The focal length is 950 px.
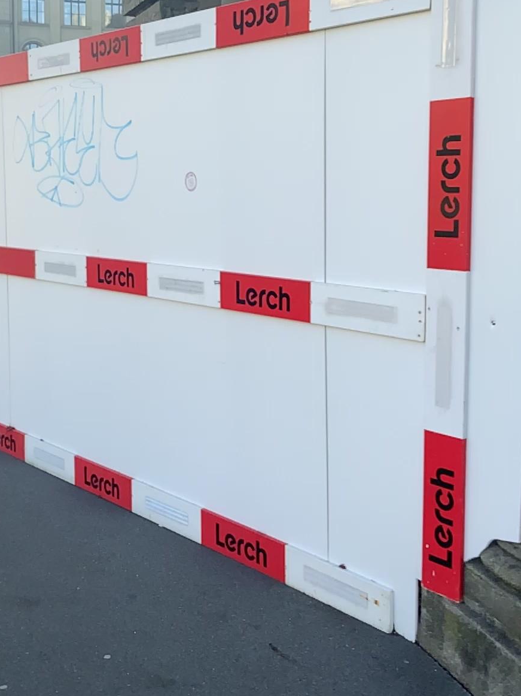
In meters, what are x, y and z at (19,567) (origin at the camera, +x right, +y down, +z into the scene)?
(-0.92, 0.83, 3.70)

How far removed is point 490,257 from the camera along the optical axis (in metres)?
2.74

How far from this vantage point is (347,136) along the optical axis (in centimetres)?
313

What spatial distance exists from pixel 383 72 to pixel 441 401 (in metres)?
1.05

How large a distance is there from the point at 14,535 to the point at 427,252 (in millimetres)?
2156

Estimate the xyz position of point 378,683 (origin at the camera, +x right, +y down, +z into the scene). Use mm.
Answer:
(345, 983, 2930)

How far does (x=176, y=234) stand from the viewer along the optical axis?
12.7 feet

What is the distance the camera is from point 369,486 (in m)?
3.23

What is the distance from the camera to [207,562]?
3803 mm

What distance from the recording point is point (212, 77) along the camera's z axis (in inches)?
141

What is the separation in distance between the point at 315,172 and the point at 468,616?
1.48 metres

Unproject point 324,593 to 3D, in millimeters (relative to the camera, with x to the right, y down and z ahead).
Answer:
(224, 862, 3471)

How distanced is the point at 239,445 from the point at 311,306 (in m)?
0.72

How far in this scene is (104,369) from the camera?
4.44m

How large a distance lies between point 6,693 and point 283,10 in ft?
7.74

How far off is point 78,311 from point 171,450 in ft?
3.01

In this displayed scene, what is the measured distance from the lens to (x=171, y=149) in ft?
12.6

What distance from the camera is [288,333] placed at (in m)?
3.44
